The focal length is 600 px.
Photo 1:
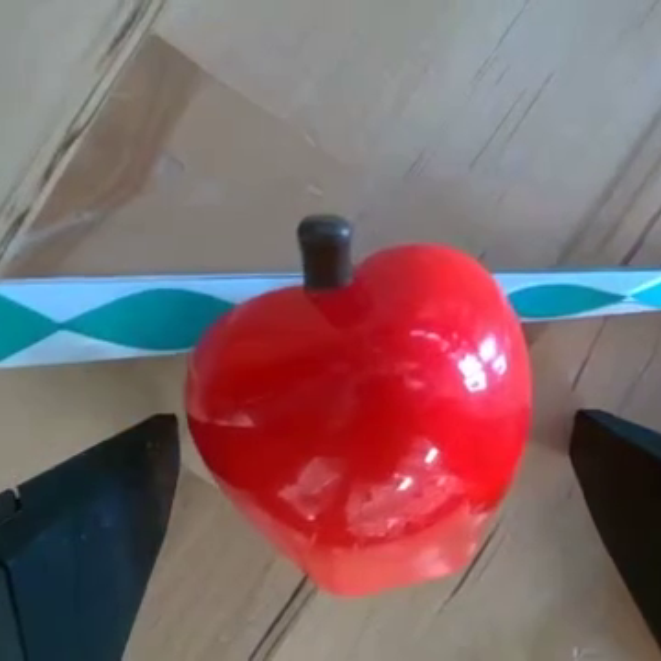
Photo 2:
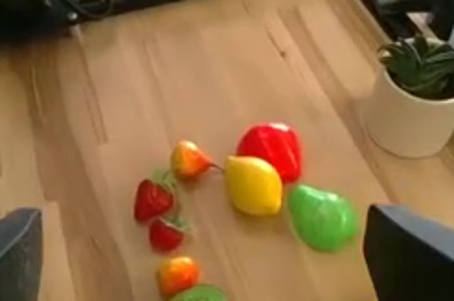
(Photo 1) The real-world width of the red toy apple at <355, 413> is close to 5.0 cm.
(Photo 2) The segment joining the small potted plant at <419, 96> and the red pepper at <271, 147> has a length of 12.6 cm.
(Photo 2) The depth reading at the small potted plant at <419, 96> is 48.1 cm.
